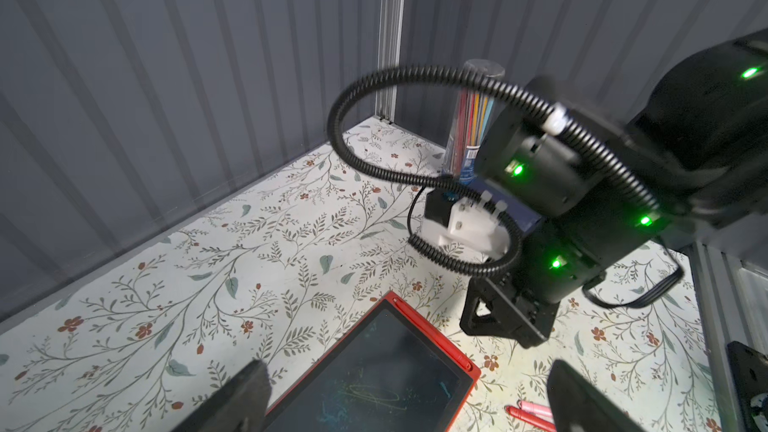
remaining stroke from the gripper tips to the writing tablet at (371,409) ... 11.1 centimetres
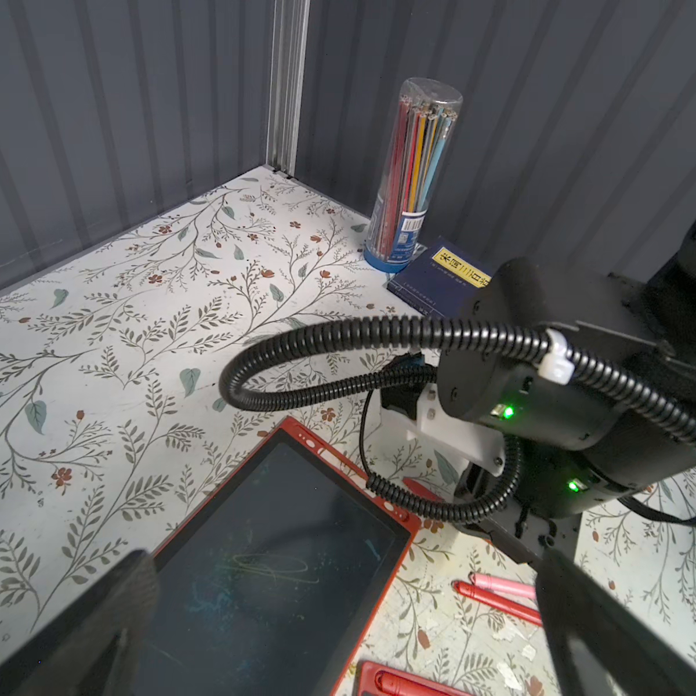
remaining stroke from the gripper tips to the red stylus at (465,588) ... 12.3 centimetres
